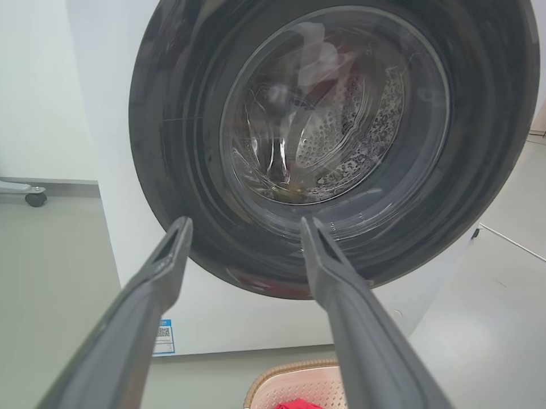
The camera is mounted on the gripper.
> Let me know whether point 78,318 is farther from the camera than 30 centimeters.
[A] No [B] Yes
[B]
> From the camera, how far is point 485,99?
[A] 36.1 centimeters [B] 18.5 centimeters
[A]
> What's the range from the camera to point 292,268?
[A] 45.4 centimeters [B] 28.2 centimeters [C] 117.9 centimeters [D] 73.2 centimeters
[A]
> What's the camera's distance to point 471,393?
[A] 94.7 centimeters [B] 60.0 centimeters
[B]
